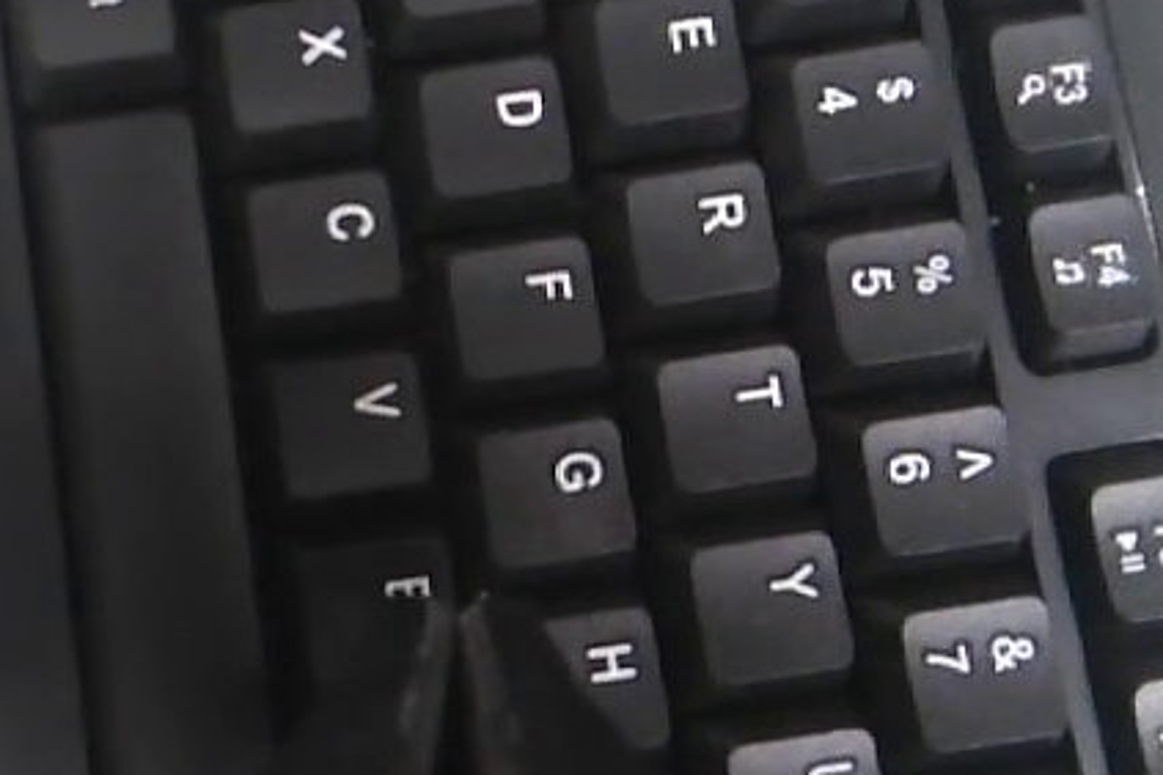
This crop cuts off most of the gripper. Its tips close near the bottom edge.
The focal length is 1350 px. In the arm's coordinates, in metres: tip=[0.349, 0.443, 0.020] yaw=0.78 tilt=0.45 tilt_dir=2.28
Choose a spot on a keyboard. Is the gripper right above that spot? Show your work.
Keyboard: at (661, 210)
Going straight down, the gripper lands at: (445, 747)
Gap right in the picture ~ 0.021 m
Gap up in the picture ~ 0.054 m
Picture right, in the arm's axes = (cos(yaw), sin(yaw)) = (cos(0.78), sin(0.78)) = (0.711, 0.703)
Picture up, in the arm's axes = (-sin(yaw), cos(yaw)) = (-0.703, 0.711)
Move = gap right * picture right + gap up * picture up = 0.021 * (0.711, 0.703) + 0.054 * (-0.703, 0.711) = (-0.023, 0.053) m
New position = tip + move = (0.349, 0.443) + (-0.023, 0.053) = (0.326, 0.496) m
Distance to move = sqrt((-0.023)**2 + 0.053**2) = 0.058 m
Lined up (within 0.02 m)? 0.058 >= 0.02, so no
